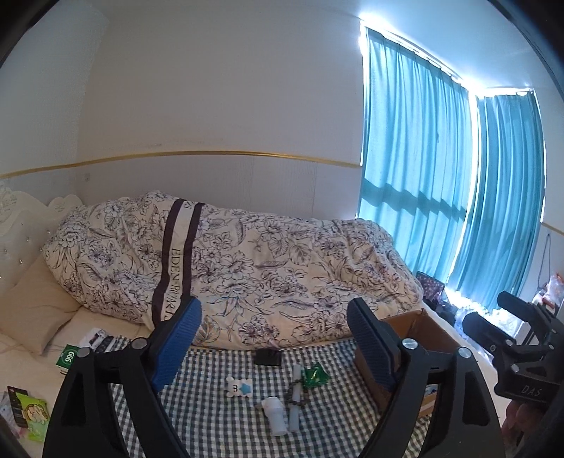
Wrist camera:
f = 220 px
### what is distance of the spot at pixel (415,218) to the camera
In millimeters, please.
Roughly 1591 millimeters.

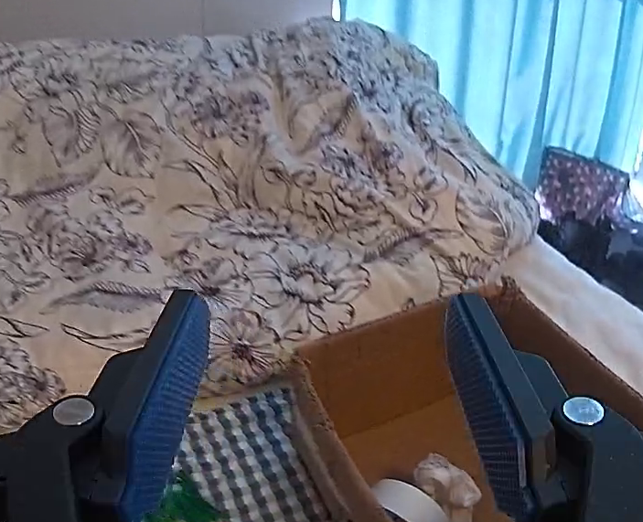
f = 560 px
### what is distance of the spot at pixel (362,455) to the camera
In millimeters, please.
Roughly 535 millimeters.

